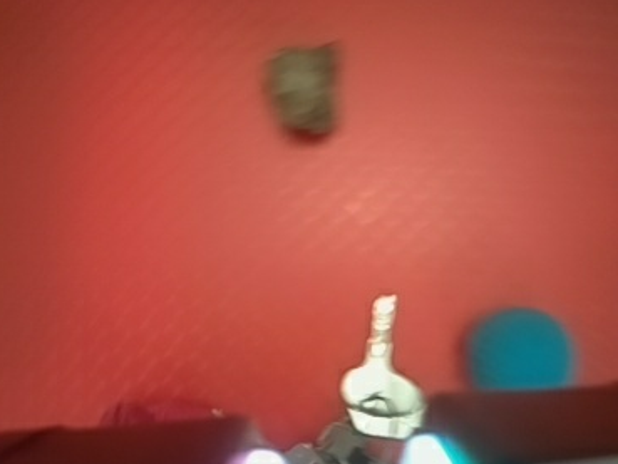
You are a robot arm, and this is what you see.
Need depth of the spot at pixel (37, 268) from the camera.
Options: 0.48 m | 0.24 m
0.24 m
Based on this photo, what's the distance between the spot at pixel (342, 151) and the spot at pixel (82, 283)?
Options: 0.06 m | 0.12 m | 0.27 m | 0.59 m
0.12 m
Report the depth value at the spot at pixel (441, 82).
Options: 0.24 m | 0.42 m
0.24 m
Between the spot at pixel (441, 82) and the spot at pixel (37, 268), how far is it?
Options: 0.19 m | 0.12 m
0.19 m
